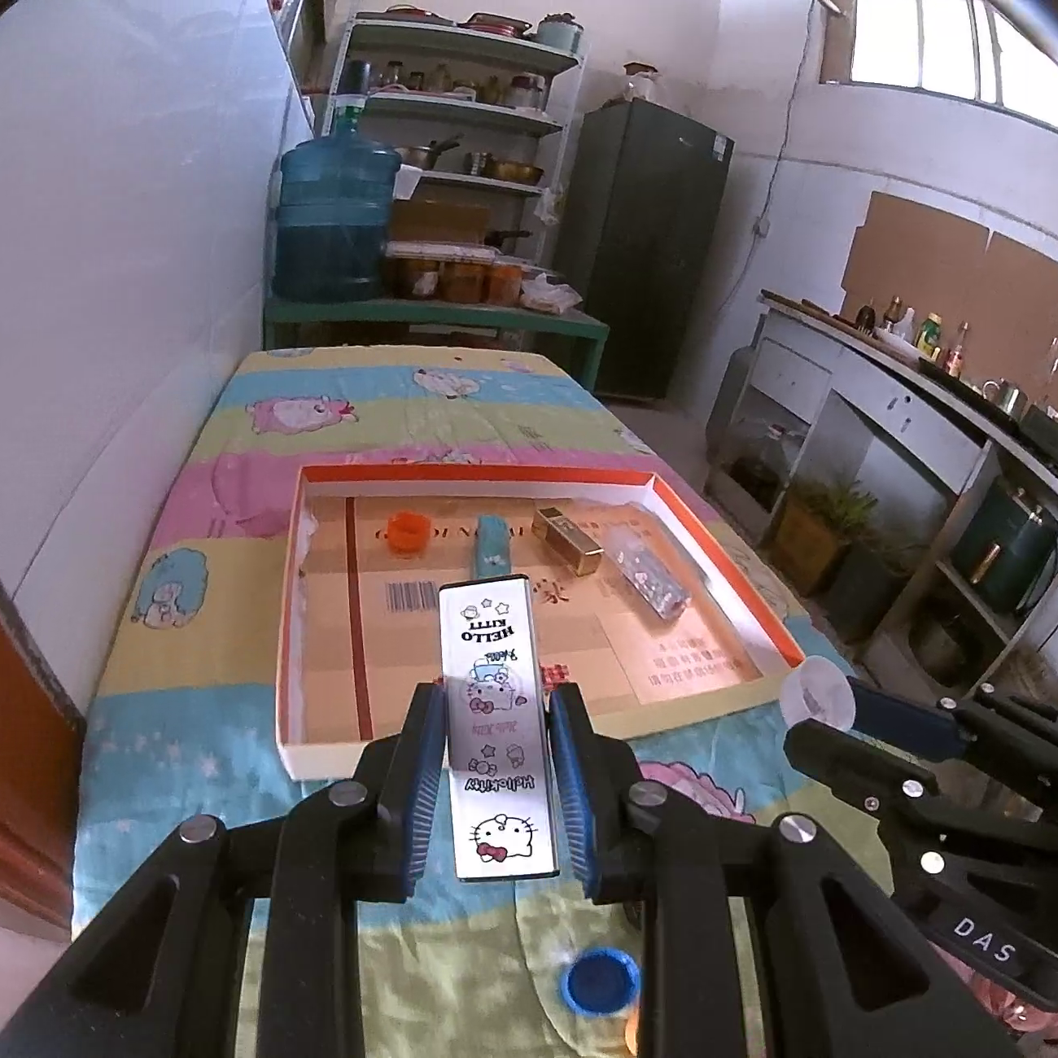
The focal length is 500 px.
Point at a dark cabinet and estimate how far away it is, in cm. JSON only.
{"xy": [640, 253], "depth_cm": 179.2}
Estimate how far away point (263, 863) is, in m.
0.06
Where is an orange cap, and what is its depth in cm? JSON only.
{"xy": [406, 531], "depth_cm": 34.6}
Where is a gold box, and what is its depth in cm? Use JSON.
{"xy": [569, 539], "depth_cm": 34.1}
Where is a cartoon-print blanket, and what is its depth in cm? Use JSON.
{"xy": [197, 758], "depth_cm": 19.1}
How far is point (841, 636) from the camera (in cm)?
114.2
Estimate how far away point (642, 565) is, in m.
0.33
